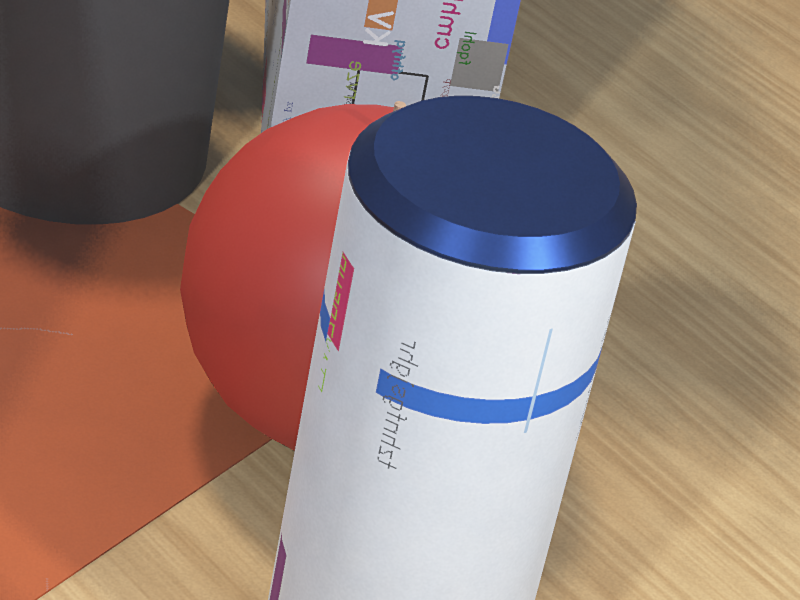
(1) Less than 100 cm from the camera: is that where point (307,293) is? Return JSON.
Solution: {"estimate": true}
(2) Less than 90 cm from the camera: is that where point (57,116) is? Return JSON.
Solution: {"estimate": true}
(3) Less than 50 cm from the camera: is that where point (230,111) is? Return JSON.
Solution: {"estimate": false}
